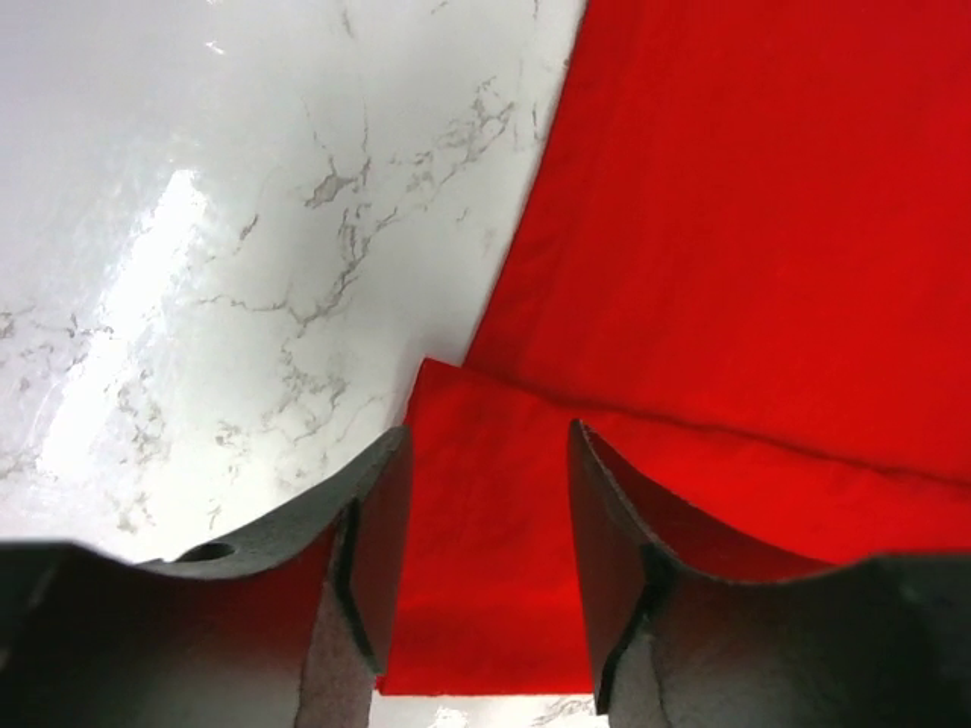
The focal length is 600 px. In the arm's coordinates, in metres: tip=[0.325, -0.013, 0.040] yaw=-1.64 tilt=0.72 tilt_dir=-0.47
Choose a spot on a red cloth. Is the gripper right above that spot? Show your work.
Red cloth: at (733, 288)
Where the gripper would land: (455, 408)
Offset right in the image ≈ 0.096 m
Offset up in the image ≈ 0.033 m
Image right, in the arm's axes = (cos(yaw), sin(yaw)) = (cos(-1.64), sin(-1.64)) = (-0.069, -0.998)
Image up, in the arm's axes = (-sin(yaw), cos(yaw)) = (0.998, -0.069)
Move = offset right × image right + offset up × image up = 0.096 × (-0.069, -0.998) + 0.033 × (0.998, -0.069) = (0.026, -0.098) m
Goal = tip + move = (0.325, -0.013) + (0.026, -0.098) = (0.351, -0.111) m
Length of the move = √(0.026² + (-0.098)²) = 0.101 m
Lined up (within 0.02 m)? 0.101 ≥ 0.02, so no
